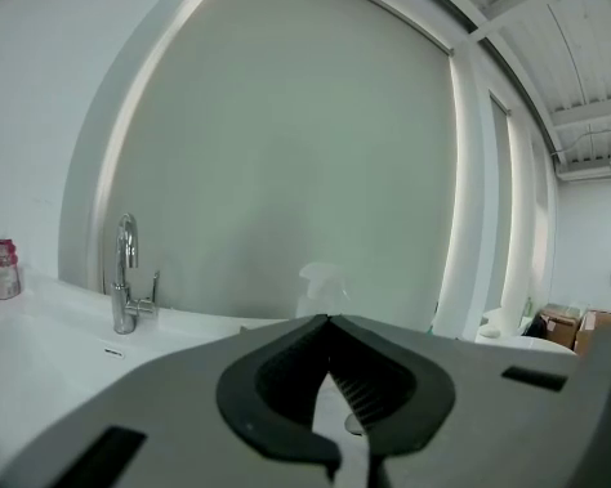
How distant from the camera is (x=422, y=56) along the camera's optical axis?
2.479 feet

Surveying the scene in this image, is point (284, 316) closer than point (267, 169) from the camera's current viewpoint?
No

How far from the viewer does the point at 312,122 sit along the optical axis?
2.129ft

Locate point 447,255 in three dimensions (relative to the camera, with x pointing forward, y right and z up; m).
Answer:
(0.934, 0.801, -0.082)

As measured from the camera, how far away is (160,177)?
1.776 ft

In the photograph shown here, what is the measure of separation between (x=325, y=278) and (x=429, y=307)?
0.95 meters

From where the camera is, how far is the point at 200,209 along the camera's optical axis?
1.938 feet

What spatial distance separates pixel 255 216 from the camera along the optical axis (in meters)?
0.64

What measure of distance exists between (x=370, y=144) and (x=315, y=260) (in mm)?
535

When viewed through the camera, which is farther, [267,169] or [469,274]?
[469,274]

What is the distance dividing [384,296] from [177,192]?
35.66 inches

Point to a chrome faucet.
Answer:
(123, 273)

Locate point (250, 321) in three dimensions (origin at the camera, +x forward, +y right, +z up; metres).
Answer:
(0.477, -0.139, -0.194)

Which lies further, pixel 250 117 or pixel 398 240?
pixel 398 240

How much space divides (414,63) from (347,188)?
3.133 feet

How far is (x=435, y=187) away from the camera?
855 mm

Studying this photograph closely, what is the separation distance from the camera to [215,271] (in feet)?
2.06

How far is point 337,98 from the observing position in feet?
2.17
